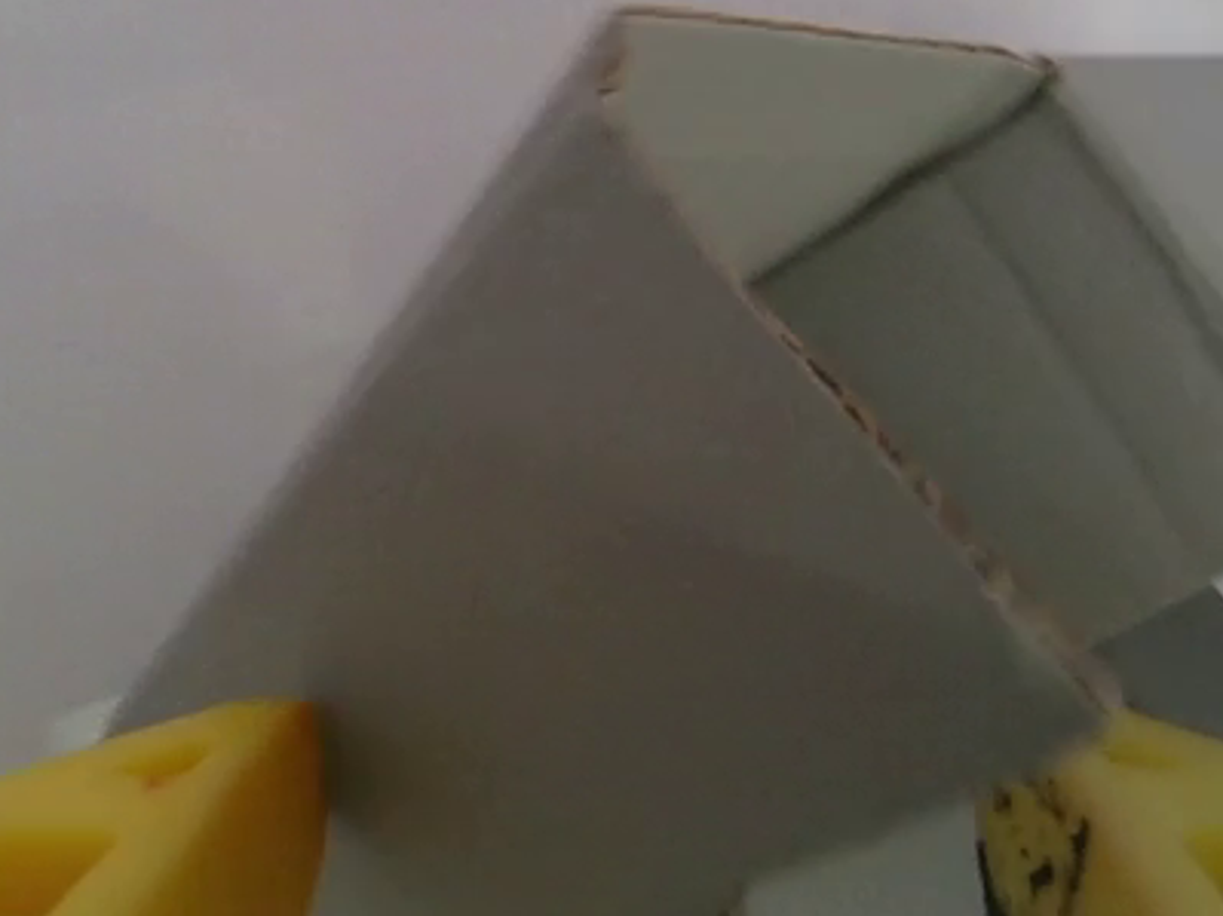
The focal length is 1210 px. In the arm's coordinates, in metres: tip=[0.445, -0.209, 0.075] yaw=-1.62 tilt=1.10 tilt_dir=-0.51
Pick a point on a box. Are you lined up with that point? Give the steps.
Box: pixel (675, 556)
Where the gripper would land if lowered vertically: (291, 800)
Offset right in the picture ~ -0.019 m (measured parallel to the ground, though from here the point appears right of the landing spot)
Offset up in the picture ~ 0.007 m
Picture right, in the arm's axes = (cos(yaw), sin(yaw)) = (cos(-1.62), sin(-1.62)) = (-0.049, -0.999)
Picture up, in the arm's axes = (-sin(yaw), cos(yaw)) = (0.999, -0.049)
Move = offset right * picture right + offset up * picture up = -0.019 * (-0.049, -0.999) + 0.007 * (0.999, -0.049) = (0.008, 0.019) m
New position = tip + move = (0.445, -0.209) + (0.008, 0.019) = (0.453, -0.190) m
Length of the move = sqrt(0.008**2 + 0.019**2) = 0.021 m
Lined up (within 0.02 m)? 0.021 >= 0.02, so no
